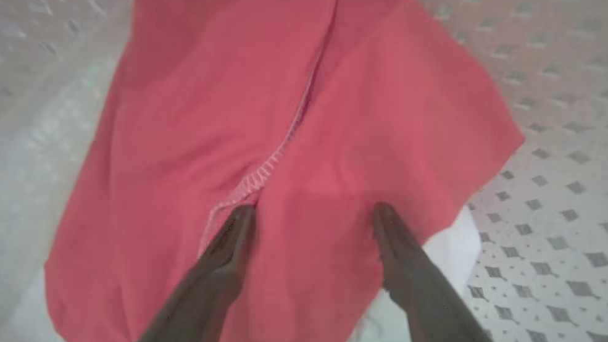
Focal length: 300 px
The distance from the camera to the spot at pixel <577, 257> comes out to 105 mm.
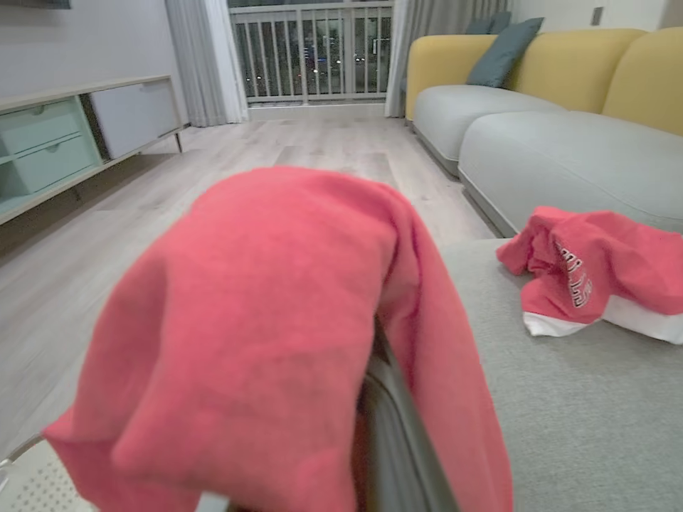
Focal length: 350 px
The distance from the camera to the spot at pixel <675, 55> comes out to 1227 mm.
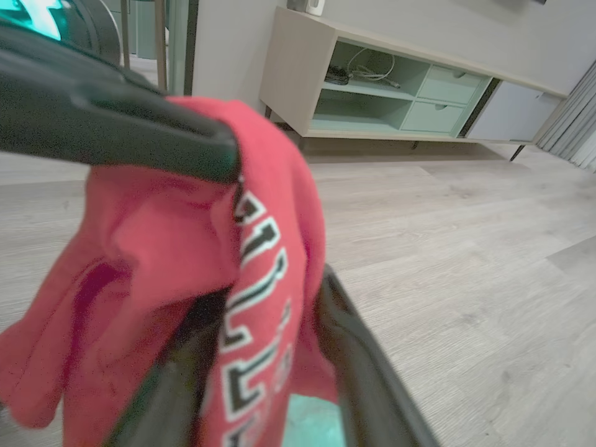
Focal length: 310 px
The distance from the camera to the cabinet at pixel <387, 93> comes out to 1361 mm.
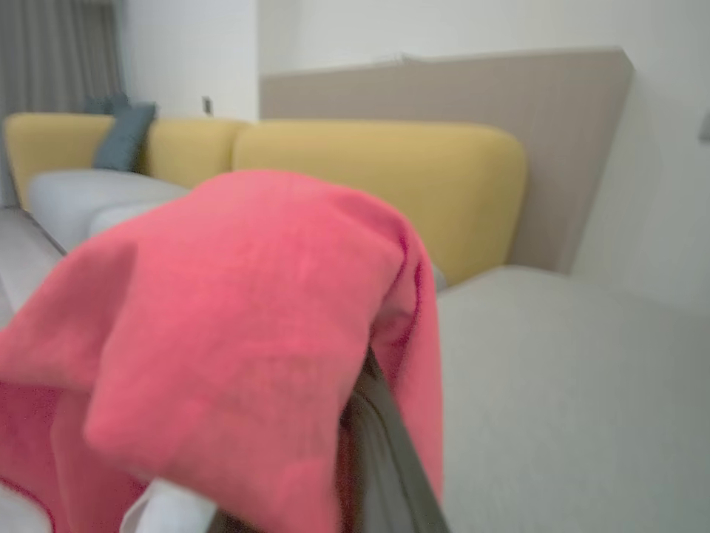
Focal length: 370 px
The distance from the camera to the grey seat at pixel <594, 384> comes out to 440 mm.
